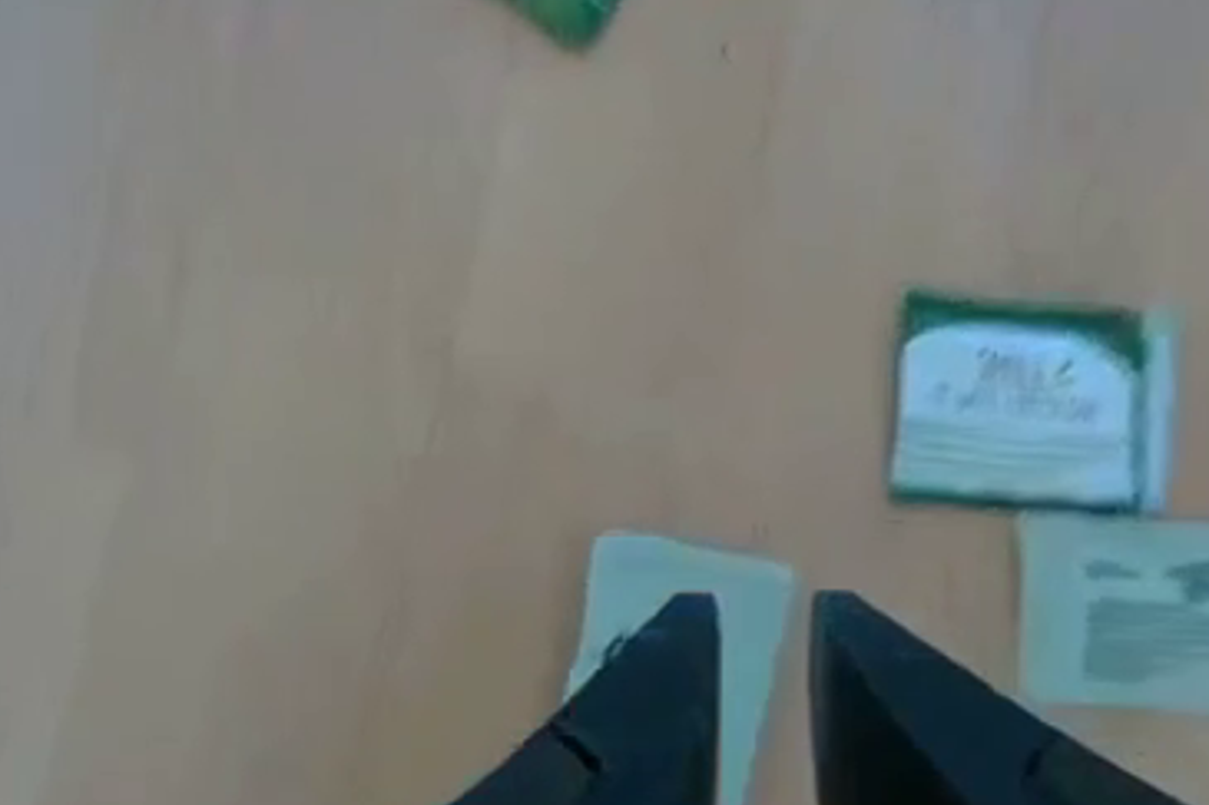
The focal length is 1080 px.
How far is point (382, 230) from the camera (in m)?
0.19
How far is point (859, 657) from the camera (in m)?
0.09
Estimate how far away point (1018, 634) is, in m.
0.19
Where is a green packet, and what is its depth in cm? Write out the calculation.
Pixel: (1031, 379)
Edge pixels: (899, 394), (1169, 416)
Span in pixels = sqrt((1169 - 899)**2 + (416 - 394)**2) = 271 px
Actual span ~ 5.2 cm
Distance from the camera = focal length * actual span / span in pixels = 1080 * 5.2 / 271 = 20.7 cm
